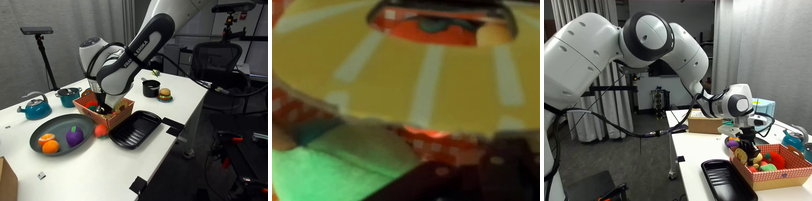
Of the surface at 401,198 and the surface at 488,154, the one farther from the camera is the surface at 488,154.
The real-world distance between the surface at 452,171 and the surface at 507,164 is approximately 18 millimeters.
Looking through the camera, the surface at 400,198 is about 107 millimeters away.
